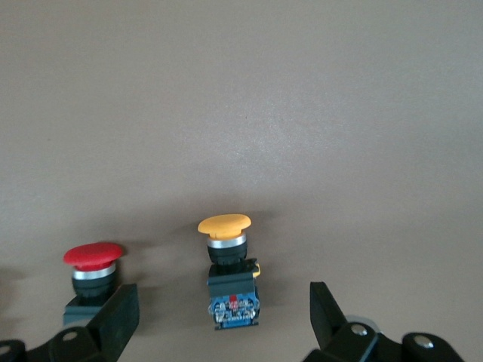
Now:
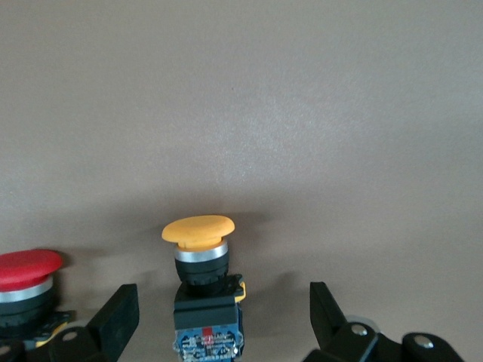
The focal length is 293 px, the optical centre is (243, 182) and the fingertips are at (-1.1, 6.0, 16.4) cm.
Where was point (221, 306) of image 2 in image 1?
[242, 280]
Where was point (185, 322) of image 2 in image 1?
[216, 292]
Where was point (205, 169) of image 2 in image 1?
[227, 179]
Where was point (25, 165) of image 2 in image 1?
[88, 180]
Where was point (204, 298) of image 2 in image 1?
[229, 274]
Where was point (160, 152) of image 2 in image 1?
[192, 167]
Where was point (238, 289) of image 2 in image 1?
[255, 268]
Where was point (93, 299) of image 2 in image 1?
[143, 279]
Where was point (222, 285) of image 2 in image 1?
[242, 265]
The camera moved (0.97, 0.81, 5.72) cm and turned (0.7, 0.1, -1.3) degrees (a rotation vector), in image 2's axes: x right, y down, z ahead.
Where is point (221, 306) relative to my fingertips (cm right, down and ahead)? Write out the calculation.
Match in image 1: (242, 280)
Lens distortion: small
With the camera's turn undone = (242, 280) rotated by (-0.7, -0.1, 1.3) degrees = (239, 284)
Parallax in y = 284 − 306 = -22 px
Pixels from centre = 284 − 182 = 102 px
Depth = (focal length × move down − pixels from centre × move ahead) / parallax = (293 × 0.81 − 102 × 5.72) / (-22) = (237.33 − 583.44) / (-22) = -346.11 / (-22) = 15.7 cm
Right of the camera = (x − centre x) × depth / focal length = (221 − 243) × 15.7 / 293 = -1.2 cm
Down from the camera = (y − centre y) × depth / focal length = (306 − 182) × 15.7 / 293 = 6.6 cm
From the fingertips = (right, down, depth) − fingertips = (-1.2, 6.6, 15.7) − (-1.1, 6.0, 16.4) = (-0.1, 0.6, -0.7) cm
Would closing now pinch that exact spot? yes
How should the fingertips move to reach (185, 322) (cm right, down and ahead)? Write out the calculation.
Match in image 1: (216, 292)
Lens distortion: small
With the camera's turn undone = (216, 292) rotated by (-0.7, -0.1, 1.3) degrees = (213, 295)
Parallax in x = 213 − 185 = 28 px
Pixels from centre = 213 − 243 = -30 px
Depth = (focal length × move right − pixels from centre × move ahead) / parallax = (293 × 0.97 − (-30) × 5.72) / 28 = (284.21 − (-171.6)) / 28 = 455.81 / 28 = 16.3 cm
Right of the camera = (x − centre x) × depth / focal length = (185 − 243) × 16.3 / 293 = -3.2 cm
Down from the camera = (y − centre y) × depth / focal length = (322 − 182) × 16.3 / 293 = 7.8 cm
From the fingertips = (right, down, depth) − fingertips = (-3.2, 7.8, 16.3) − (-1.1, 6.0, 16.4) = (-2.1, 1.8, -0.1) cm
Would closing now pinch that exact spot? no
